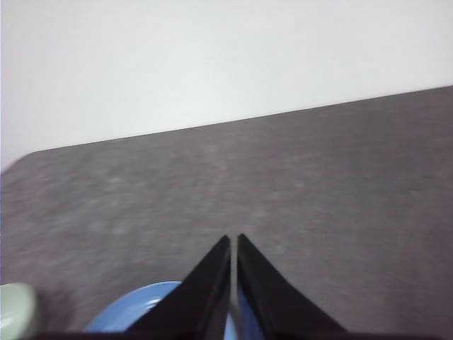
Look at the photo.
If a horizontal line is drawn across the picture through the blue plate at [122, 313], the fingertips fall above it.
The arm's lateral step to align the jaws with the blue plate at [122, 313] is 14.0 cm to the left.
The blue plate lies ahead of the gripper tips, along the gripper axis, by 20.9 cm.
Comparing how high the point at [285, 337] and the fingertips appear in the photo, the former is lower.
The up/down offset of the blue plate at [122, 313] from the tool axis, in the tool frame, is 24.6 cm down.
